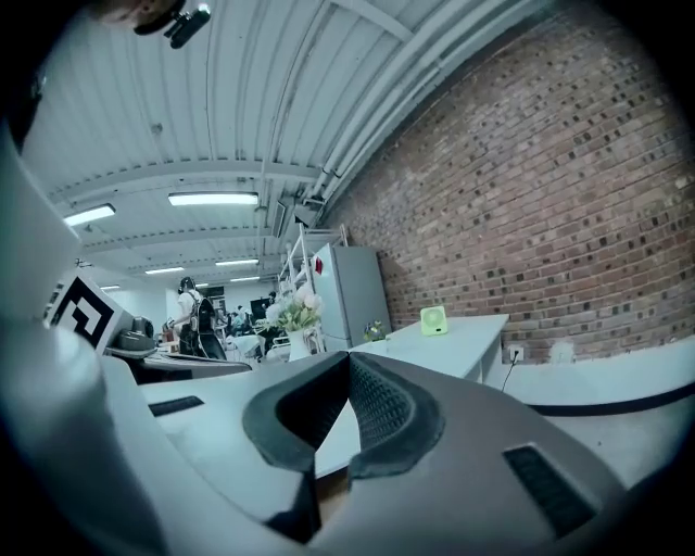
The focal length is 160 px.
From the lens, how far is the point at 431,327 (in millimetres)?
836

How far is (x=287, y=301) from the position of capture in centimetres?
58.7

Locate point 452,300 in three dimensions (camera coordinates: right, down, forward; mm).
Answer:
(823, 197, 1171)

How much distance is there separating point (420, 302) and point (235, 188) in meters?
3.116

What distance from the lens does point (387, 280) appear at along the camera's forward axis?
71.05 inches

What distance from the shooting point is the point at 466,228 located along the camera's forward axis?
3.336ft

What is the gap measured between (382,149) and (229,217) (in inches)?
126.93

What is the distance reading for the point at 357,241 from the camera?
2.220 metres

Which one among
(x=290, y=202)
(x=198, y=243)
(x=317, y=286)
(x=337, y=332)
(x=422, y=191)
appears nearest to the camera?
(x=422, y=191)

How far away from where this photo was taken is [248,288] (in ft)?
16.250

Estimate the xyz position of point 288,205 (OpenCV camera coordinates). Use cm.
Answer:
(-105.6, -122.5, 267.0)

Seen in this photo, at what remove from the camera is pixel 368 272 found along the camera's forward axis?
67.48 inches

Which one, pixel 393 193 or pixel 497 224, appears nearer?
pixel 497 224

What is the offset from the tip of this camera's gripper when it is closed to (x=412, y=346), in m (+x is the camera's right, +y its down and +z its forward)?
(0.315, 0.293, 0.623)

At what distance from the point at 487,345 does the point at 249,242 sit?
4918mm

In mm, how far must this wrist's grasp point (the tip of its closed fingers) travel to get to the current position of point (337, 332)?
1526

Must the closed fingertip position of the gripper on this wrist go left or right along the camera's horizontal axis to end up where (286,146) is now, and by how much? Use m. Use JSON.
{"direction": "left", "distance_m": 0.800}

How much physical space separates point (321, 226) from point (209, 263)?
13.022 ft

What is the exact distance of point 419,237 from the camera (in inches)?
54.31

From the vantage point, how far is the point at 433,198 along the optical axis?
119.8 centimetres

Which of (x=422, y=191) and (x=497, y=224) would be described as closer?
(x=497, y=224)

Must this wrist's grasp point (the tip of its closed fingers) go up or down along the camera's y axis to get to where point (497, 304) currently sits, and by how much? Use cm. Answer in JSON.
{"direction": "down", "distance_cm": 14.3}

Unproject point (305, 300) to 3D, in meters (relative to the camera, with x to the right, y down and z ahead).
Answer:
(-0.162, 0.094, 0.609)

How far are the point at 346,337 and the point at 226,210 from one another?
326.1cm

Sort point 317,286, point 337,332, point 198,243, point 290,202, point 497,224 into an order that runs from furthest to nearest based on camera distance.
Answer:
point 198,243 > point 290,202 > point 317,286 > point 337,332 > point 497,224

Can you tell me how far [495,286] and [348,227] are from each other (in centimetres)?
197.1

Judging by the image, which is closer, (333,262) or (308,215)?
(333,262)
